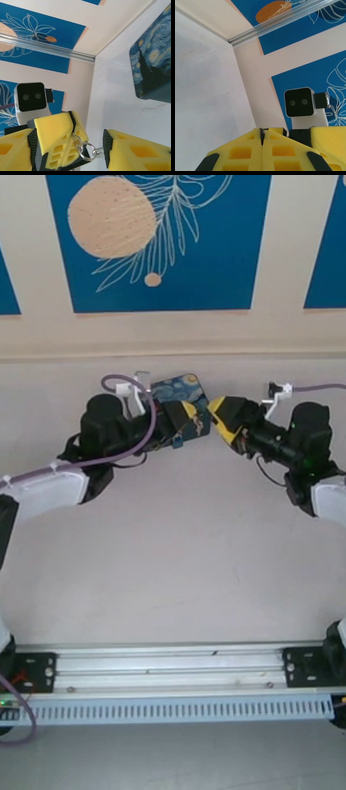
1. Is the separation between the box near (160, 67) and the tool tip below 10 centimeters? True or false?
False.
